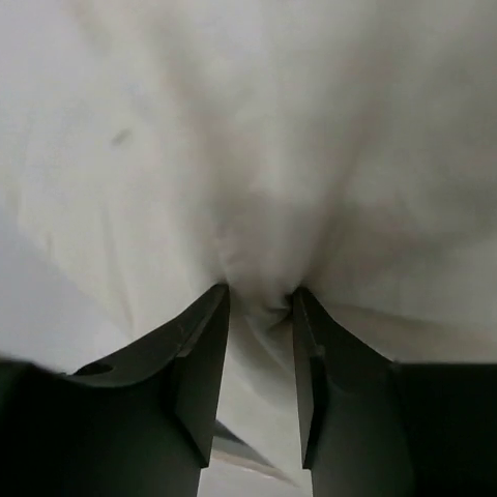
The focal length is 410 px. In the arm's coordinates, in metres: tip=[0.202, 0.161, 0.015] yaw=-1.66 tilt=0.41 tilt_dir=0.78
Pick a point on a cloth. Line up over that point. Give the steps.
Cloth: pixel (395, 155)
Where the gripper would land: (261, 296)
Error right in the image: about 0.038 m
Error up in the image: about 0.059 m
Image right, in the arm's axes = (cos(yaw), sin(yaw)) = (cos(-1.66), sin(-1.66)) = (-0.089, -0.996)
Image up, in the arm's axes = (-sin(yaw), cos(yaw)) = (0.996, -0.089)
Move = error right * image right + error up * image up = 0.038 * (-0.089, -0.996) + 0.059 * (0.996, -0.089) = (0.055, -0.043) m
Goal = tip + move = (0.202, 0.161) + (0.055, -0.043) = (0.257, 0.118) m
Length of the move = sqrt(0.055^2 + (-0.043)^2) = 0.070 m
Lined up before the move (within 0.02 m)? 0.070 >= 0.02, so no
